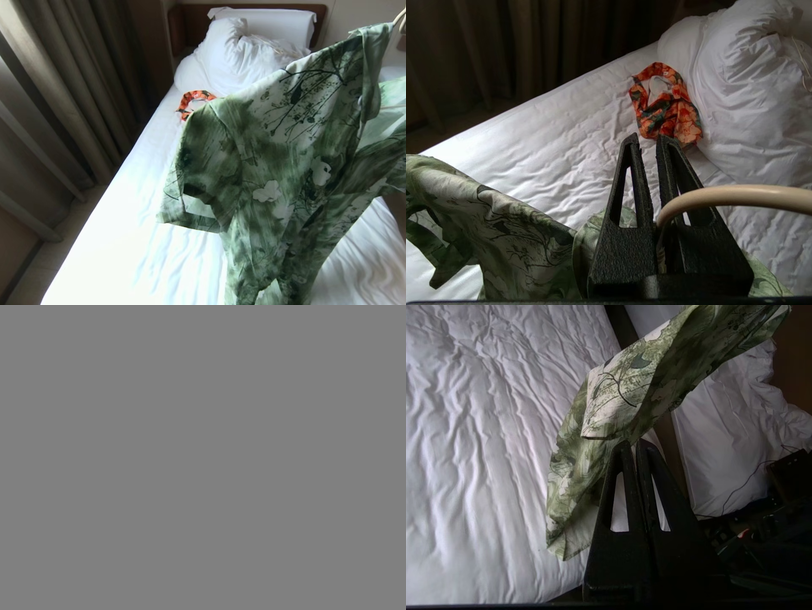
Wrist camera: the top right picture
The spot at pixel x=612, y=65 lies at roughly 1299 millimetres from the camera.
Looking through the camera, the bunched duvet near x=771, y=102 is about 872 millimetres away.
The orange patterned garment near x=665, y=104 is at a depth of 1029 millimetres.
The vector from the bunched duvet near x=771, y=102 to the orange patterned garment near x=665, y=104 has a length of 363 millimetres.
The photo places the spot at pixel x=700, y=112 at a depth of 1035 millimetres.
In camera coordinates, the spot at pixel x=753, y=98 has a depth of 900 millimetres.
